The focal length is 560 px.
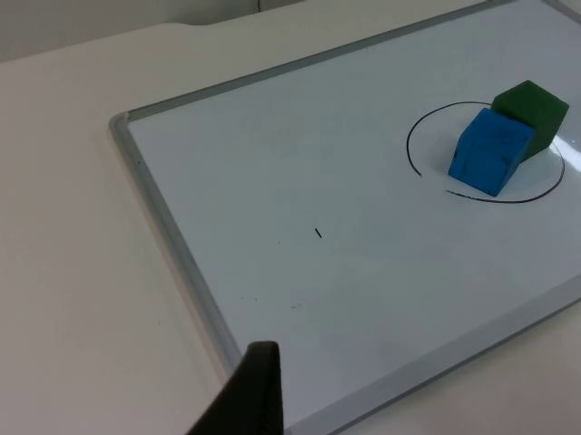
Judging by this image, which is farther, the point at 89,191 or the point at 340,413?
the point at 89,191

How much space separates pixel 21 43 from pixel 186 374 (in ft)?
1.595

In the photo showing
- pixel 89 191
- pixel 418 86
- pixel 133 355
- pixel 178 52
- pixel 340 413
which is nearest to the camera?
pixel 340 413

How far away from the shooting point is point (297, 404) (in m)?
0.389

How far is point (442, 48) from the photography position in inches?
26.26

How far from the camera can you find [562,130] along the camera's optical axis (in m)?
0.571

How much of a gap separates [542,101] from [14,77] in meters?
0.563

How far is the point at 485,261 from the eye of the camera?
46.6 cm

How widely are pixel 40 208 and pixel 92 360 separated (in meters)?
0.171

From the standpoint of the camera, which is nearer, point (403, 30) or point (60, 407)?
point (60, 407)

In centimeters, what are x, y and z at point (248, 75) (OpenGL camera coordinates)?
(-5.2, 17.3, -63.7)

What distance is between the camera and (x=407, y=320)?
16.96 inches

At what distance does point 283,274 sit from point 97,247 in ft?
0.534

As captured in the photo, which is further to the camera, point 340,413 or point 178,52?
point 178,52

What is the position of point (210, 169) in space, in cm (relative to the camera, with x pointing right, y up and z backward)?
(-8.1, 5.6, -53.9)

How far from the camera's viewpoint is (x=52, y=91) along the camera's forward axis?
0.623 m

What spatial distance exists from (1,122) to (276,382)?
0.588 m

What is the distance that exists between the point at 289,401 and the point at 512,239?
0.783ft

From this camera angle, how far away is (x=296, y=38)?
69.0cm

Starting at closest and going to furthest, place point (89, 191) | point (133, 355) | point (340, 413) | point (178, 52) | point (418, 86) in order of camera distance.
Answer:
point (340, 413) → point (133, 355) → point (89, 191) → point (418, 86) → point (178, 52)

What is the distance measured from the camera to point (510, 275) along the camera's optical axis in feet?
1.499

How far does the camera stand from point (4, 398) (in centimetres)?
39.5

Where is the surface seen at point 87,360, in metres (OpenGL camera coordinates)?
(-0.152, -0.098, -0.413)
